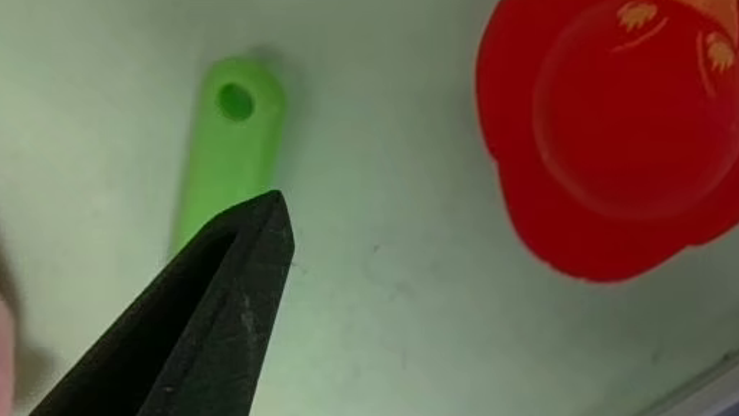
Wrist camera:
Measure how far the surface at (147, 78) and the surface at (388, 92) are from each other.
4.6 centimetres
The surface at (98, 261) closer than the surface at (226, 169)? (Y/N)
N
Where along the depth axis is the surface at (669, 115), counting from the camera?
10.4 centimetres
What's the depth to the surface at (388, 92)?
16.1 centimetres
